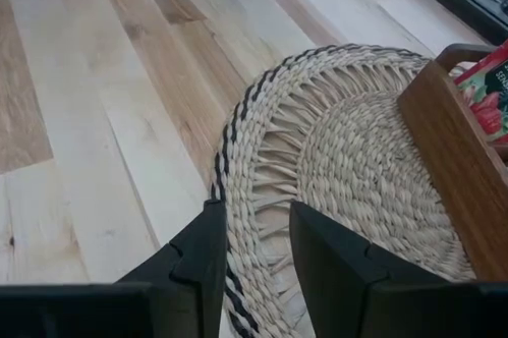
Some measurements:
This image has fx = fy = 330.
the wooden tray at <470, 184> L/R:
right
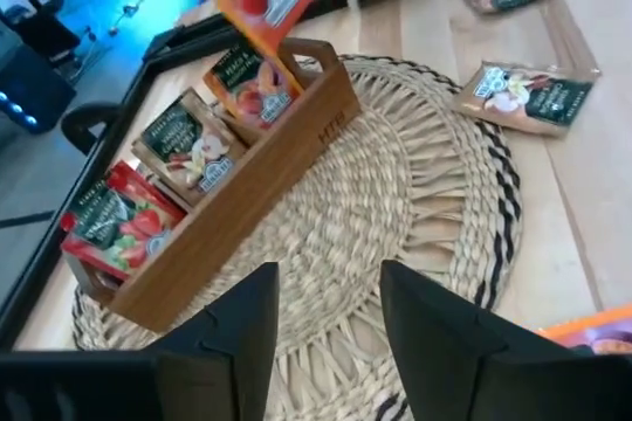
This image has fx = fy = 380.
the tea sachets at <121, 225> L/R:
left
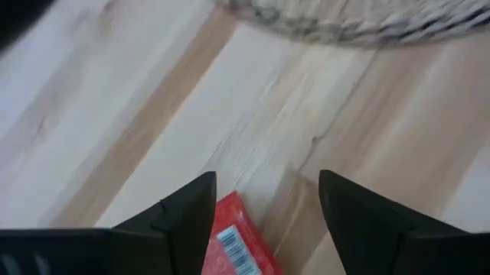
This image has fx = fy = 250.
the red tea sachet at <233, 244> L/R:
left
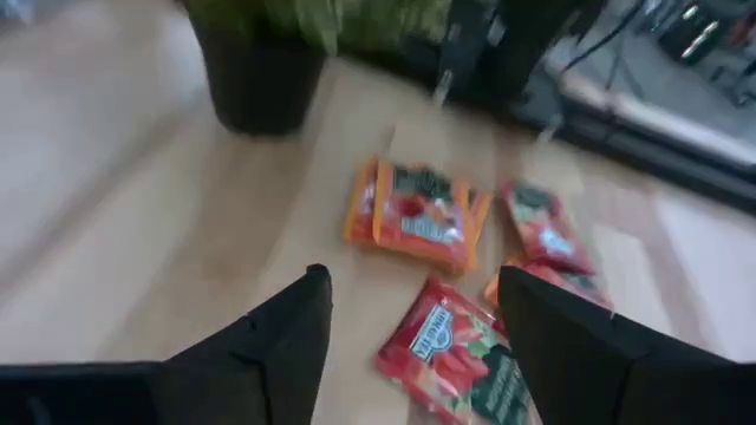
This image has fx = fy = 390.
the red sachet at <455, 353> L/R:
right
